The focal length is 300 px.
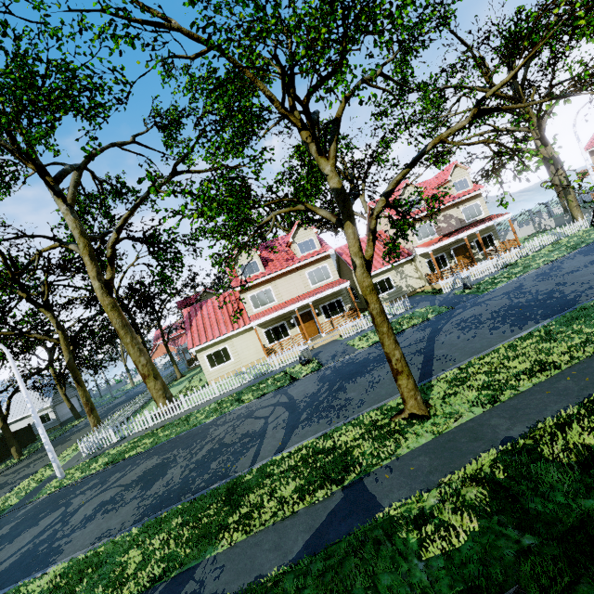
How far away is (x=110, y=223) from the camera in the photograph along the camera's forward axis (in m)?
36.3

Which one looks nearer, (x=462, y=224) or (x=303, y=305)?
(x=303, y=305)

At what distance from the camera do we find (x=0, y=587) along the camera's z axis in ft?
27.3

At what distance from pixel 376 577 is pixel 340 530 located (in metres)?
1.17

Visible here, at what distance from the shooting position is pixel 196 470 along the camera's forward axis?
10.5 m

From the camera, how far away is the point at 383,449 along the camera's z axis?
7184mm

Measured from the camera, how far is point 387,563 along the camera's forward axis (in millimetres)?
4348

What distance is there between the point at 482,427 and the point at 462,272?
20.5m

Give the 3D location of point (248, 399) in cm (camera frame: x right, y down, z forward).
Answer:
(-265, 557, 1612)

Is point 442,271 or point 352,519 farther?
point 442,271

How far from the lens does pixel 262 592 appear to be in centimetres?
485

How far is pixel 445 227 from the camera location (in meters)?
26.0

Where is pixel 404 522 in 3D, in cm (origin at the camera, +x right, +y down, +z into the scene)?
(179, 377, 496)

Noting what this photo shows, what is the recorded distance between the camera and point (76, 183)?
21.3 meters

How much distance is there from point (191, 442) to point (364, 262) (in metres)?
11.5

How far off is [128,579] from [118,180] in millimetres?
40139

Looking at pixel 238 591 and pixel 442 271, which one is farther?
pixel 442 271

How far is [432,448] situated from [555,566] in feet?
10.0

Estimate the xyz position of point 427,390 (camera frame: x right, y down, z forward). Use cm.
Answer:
(410, 293, 934)

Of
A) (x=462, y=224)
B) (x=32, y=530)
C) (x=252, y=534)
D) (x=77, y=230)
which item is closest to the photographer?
(x=252, y=534)

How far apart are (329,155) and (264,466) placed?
8936 mm

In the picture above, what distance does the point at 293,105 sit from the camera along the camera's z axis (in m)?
8.47

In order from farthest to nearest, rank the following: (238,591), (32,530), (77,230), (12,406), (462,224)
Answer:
(12,406), (462,224), (77,230), (32,530), (238,591)
